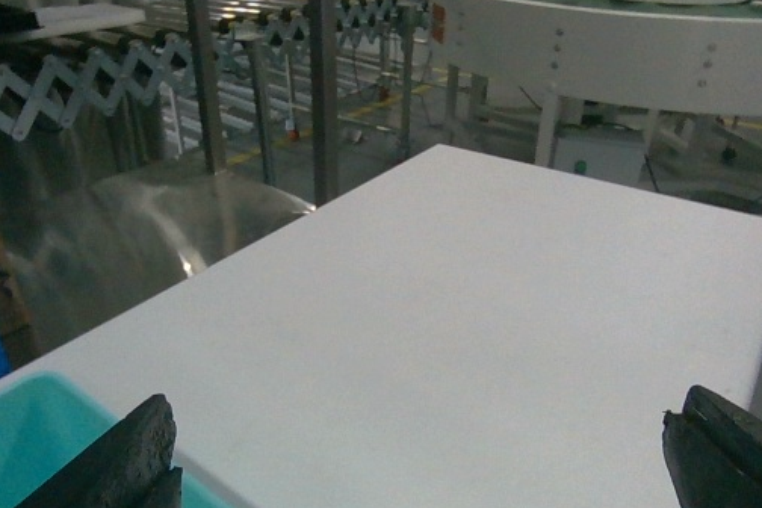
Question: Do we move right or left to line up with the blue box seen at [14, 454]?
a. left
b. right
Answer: a. left

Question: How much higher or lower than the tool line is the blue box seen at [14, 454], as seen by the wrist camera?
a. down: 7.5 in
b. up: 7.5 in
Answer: a. down: 7.5 in

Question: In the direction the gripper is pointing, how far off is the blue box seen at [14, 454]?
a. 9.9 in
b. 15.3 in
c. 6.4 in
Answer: c. 6.4 in

